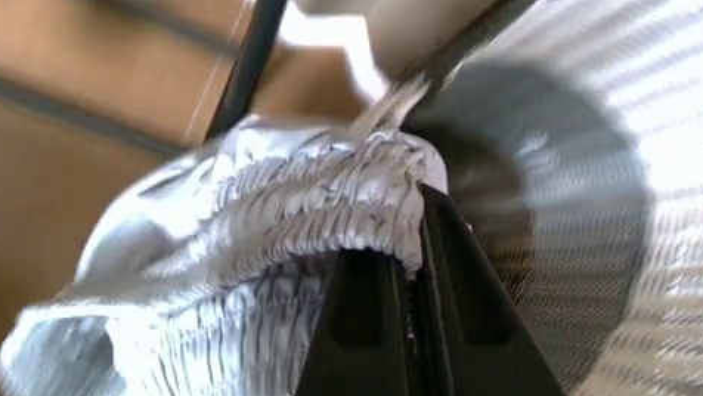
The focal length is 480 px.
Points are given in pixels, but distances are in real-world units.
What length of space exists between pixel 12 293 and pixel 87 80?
27.0 cm

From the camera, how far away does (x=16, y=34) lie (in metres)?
0.586

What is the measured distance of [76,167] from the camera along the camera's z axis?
1.975 feet

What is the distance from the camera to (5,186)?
0.577 meters

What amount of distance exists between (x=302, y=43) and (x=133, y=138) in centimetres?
27.0

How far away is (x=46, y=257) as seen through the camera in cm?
58.8

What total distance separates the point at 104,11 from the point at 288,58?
239 mm

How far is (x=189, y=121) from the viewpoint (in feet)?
2.124

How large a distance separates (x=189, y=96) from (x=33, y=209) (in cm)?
23.1

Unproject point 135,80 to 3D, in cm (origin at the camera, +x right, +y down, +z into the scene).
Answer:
(-27.3, -14.8, 62.7)

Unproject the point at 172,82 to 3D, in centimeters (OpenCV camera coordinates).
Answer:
(-23.2, -15.0, 64.1)

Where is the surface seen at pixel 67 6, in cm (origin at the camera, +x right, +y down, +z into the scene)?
(-34.4, -23.2, 60.5)

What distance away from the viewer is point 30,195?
0.585m

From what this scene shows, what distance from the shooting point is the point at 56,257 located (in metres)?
0.591

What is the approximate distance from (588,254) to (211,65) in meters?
0.529

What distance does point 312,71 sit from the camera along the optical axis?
0.724 m

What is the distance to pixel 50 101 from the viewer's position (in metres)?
0.595

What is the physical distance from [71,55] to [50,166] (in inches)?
5.41
